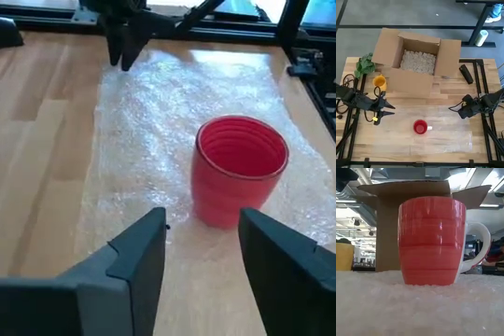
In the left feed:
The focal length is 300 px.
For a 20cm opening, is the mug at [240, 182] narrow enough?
yes

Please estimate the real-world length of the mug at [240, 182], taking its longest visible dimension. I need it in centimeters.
~11.9cm

